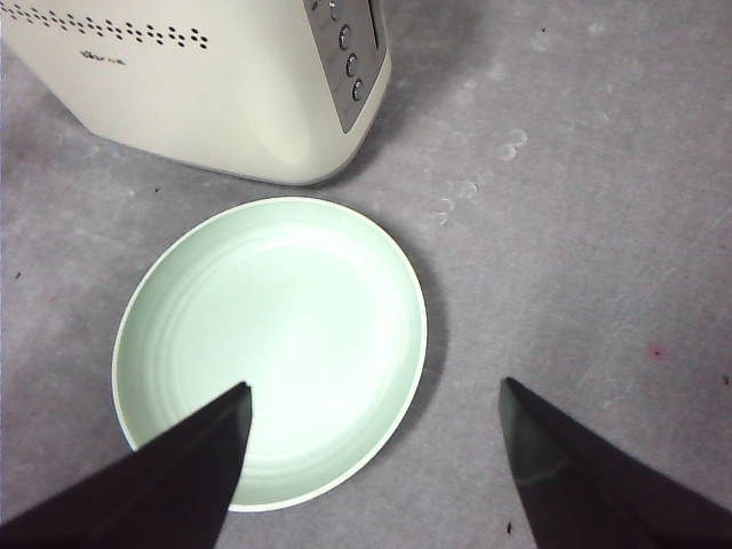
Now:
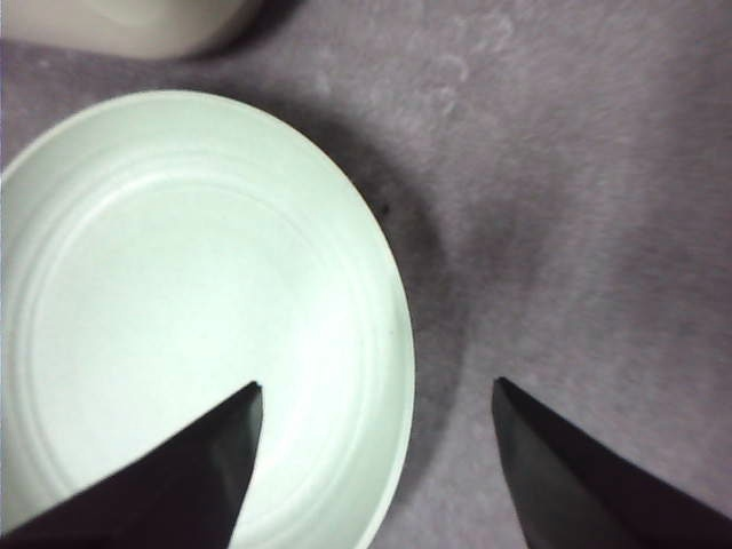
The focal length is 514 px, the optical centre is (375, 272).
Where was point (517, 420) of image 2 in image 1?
on the gripper
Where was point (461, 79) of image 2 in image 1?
[450, 209]
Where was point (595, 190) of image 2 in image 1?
[518, 263]
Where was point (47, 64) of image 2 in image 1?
[208, 184]
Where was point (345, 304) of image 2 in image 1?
[383, 314]
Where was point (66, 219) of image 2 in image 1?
[216, 263]
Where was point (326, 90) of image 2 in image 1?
[378, 209]
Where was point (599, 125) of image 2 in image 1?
[519, 234]
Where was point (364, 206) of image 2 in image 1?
[402, 255]
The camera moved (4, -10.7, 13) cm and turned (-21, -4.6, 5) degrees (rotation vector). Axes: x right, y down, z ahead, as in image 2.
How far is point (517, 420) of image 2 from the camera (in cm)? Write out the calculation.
Same point in image 1: it moves with the camera, so can't triangulate
Depth ~ 10.1 cm
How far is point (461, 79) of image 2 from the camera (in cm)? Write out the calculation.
Same point in image 1: (450, 209)
Lens distortion: small
Without the rotation = (450, 209) rotated by (21, 4.6, -5) degrees = (490, -14)
Parallax in y = -14 - 79 = -93 px
Pixels from centre = -14 - 272 = -286 px
Depth = (focal length * move down - pixels from centre * move ahead) / parallax = (514 * (-10.7) - (-286) * 13) / (-93) = (-5499.8 - (-3718)) / (-93) = -1781.8 / (-93) = 19.2 cm
